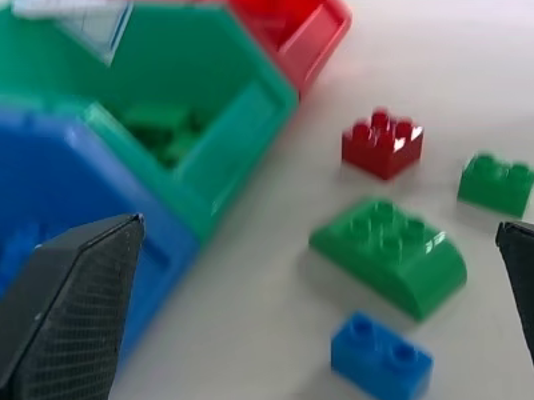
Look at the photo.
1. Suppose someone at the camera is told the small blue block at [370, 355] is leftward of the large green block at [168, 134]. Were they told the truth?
no
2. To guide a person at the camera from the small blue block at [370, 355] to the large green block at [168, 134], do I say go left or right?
left
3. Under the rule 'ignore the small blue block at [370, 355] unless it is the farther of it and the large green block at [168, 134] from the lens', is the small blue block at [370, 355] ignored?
yes
